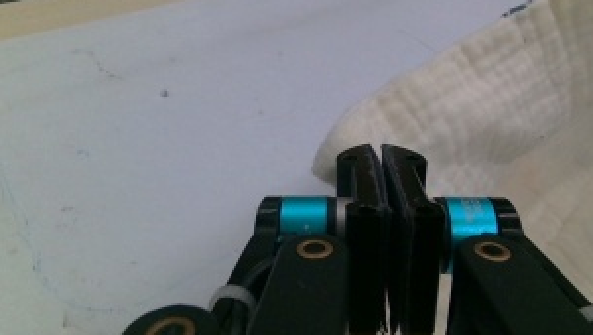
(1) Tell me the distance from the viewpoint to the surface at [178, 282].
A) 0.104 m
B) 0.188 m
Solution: B
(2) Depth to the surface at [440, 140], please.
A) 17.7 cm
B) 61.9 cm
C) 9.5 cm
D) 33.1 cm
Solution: A
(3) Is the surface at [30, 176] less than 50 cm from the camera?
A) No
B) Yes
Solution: B
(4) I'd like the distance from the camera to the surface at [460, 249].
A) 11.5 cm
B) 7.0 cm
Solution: B
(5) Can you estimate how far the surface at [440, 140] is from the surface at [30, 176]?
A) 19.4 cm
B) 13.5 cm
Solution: A
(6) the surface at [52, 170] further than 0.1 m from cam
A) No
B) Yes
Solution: B
